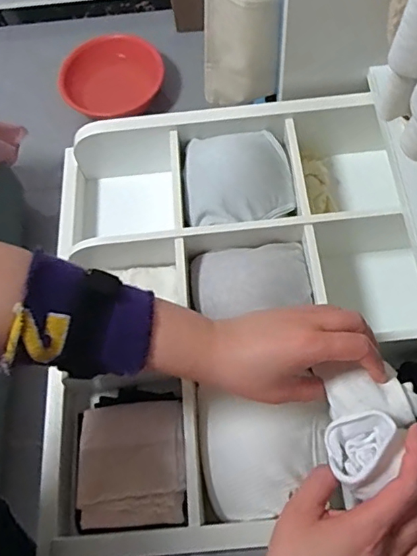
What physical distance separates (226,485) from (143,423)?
4.40 inches

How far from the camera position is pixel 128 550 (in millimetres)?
442

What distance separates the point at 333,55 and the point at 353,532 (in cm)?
47.3

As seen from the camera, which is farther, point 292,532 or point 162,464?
point 162,464

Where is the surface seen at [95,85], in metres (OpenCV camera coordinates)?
(-0.385, -0.657, 1.751)

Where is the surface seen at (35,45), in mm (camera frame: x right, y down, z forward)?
(-685, -921, 2032)

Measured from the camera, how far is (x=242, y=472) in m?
0.47

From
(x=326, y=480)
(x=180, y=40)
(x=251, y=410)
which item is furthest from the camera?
(x=180, y=40)

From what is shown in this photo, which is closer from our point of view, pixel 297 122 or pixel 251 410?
pixel 251 410

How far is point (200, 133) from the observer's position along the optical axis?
0.62m

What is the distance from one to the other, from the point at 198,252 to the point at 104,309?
0.22 meters

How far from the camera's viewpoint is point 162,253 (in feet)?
1.99

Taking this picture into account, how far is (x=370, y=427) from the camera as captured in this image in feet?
1.36

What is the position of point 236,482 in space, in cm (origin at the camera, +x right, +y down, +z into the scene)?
(2.5, 17.6, 46.7)

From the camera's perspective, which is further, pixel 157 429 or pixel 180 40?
pixel 180 40

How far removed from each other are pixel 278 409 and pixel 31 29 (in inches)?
81.44

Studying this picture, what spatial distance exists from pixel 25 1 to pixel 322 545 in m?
2.18

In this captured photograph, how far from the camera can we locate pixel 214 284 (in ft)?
1.77

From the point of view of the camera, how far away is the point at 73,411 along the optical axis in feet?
1.95

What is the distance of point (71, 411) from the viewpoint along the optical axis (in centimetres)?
59.3

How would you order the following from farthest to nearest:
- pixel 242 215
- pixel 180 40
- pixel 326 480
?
pixel 180 40 > pixel 242 215 > pixel 326 480

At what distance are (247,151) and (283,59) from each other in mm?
113

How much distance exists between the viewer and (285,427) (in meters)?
0.48
